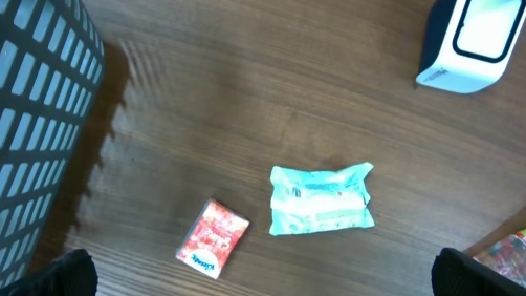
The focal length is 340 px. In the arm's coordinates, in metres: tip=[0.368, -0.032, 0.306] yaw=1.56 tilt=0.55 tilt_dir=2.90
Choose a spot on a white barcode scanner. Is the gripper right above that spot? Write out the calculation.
White barcode scanner: pixel (480, 9)
Spot straight below the gripper: (227, 194)
Offset right in the picture ≈ 0.277 m
Offset up in the picture ≈ 0.213 m
Picture right, in the arm's axes = (cos(yaw), sin(yaw)) = (cos(1.56), sin(1.56)) = (0.011, 1.000)
Picture up, in the arm's axes = (-sin(yaw), cos(yaw)) = (-1.000, 0.011)
Move = offset right × picture right + offset up × picture up = 0.277 × (0.011, 1.000) + 0.213 × (-1.000, 0.011) = (-0.210, 0.279) m
Goal = tip + move = (0.368, -0.032) + (-0.210, 0.279) = (0.158, 0.247) m
Length of the move = √((-0.210)² + 0.279²) = 0.349 m
Lined up (within 0.02 m)? 0.349 ≥ 0.02, so no
